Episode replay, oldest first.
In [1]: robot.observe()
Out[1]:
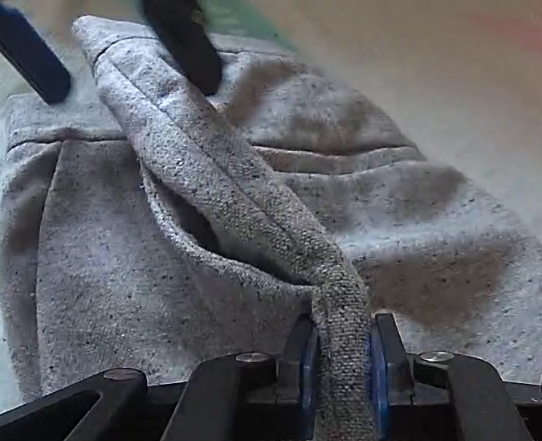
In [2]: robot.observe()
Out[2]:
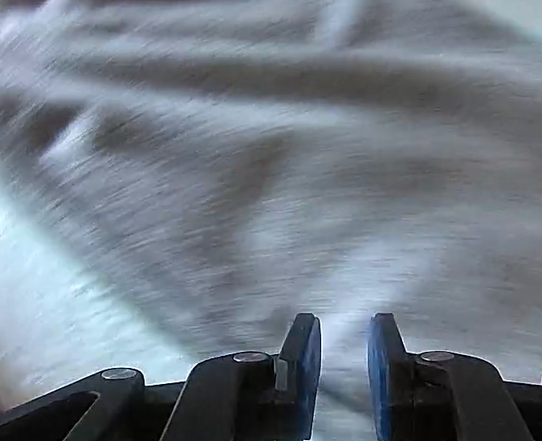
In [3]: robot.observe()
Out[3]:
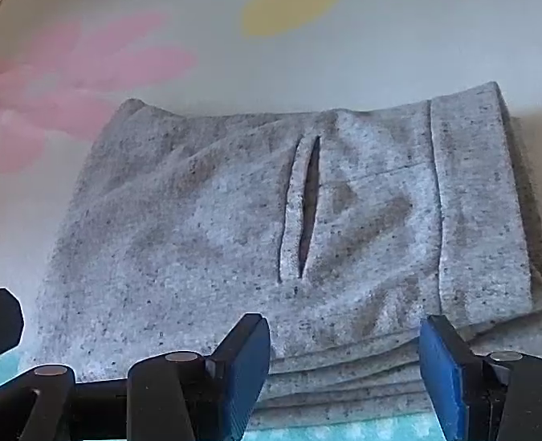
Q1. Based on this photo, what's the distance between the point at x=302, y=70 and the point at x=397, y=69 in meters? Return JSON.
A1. {"estimate_m": 0.089}

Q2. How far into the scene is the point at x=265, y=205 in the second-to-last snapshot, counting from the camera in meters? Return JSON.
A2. {"estimate_m": 0.258}

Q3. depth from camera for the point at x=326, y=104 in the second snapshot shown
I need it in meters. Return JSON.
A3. {"estimate_m": 0.288}

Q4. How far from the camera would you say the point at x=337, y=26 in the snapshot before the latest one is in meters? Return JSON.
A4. {"estimate_m": 0.317}

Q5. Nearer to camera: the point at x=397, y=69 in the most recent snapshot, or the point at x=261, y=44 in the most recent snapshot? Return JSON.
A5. {"estimate": "point at x=397, y=69 in the most recent snapshot"}

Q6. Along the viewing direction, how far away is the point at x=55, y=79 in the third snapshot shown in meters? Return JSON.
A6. {"estimate_m": 0.658}

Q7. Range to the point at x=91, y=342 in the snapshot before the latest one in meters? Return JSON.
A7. {"estimate_m": 0.225}

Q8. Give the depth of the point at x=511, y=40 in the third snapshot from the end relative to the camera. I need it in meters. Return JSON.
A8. {"estimate_m": 0.461}

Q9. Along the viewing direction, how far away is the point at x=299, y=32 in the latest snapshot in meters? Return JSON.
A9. {"estimate_m": 0.576}

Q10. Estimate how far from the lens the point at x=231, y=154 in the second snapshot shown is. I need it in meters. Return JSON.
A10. {"estimate_m": 0.273}

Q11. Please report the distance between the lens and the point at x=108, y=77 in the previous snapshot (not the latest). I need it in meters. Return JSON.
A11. {"estimate_m": 0.308}

